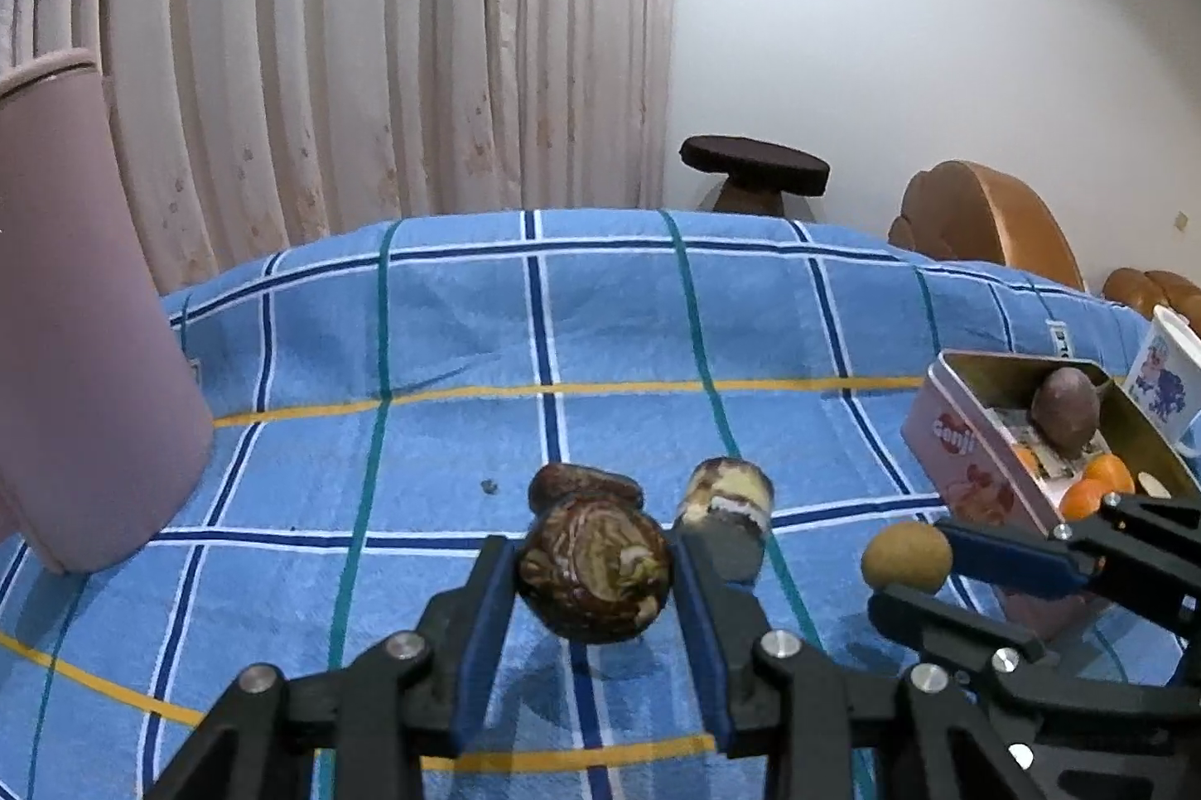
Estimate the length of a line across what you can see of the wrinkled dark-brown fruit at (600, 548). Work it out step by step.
Physical span: about 3.5 cm
Edges: (577, 641), (613, 498)
Span in pixels = sqrt((613 - 577)^2 + (641 - 498)^2) = 147 px
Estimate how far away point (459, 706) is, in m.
0.068
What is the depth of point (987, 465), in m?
0.167
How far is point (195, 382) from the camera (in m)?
0.214
